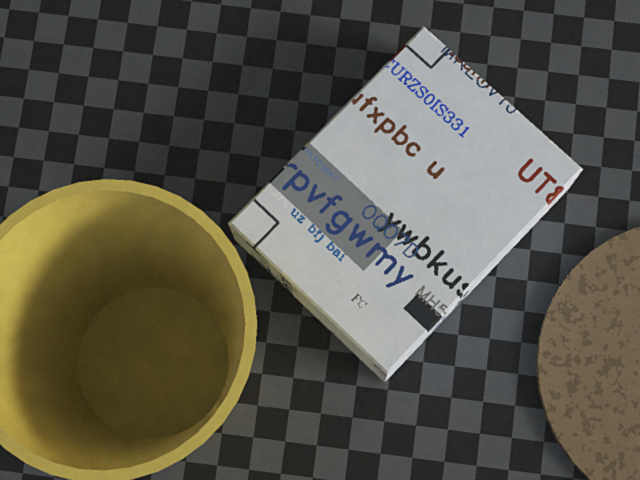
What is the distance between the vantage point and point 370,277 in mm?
408

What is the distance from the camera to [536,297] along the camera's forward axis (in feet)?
1.426

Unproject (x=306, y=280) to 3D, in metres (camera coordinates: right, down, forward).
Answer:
(-0.004, 0.012, 0.408)

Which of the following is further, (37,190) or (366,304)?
(37,190)

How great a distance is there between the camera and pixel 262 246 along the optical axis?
41.0 cm

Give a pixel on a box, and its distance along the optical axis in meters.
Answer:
(404,202), 0.412 meters

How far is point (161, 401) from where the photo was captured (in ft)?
1.399

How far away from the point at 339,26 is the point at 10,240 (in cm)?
15.3

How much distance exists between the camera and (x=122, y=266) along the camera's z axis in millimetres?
409

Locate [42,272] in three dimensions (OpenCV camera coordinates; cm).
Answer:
(-7.9, 0.9, 37.9)

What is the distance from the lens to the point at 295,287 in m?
0.409

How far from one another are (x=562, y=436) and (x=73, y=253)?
0.163 metres

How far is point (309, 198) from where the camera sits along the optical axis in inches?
16.25

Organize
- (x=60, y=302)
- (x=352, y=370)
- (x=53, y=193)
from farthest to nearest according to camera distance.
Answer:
(x=352, y=370) > (x=60, y=302) > (x=53, y=193)

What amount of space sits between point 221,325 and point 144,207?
0.256ft

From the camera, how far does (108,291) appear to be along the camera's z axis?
0.424m

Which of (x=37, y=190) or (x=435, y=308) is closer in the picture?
(x=435, y=308)

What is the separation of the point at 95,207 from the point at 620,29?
196mm
